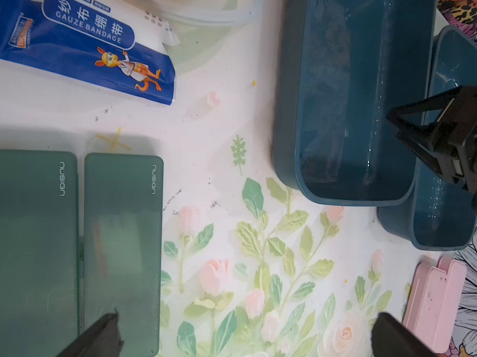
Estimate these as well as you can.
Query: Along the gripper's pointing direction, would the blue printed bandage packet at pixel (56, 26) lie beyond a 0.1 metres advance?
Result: yes
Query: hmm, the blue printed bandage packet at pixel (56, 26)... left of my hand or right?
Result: Hmm, left.
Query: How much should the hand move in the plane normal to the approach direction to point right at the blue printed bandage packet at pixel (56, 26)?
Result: You'd move 0.149 metres to the left and 0.097 metres up.
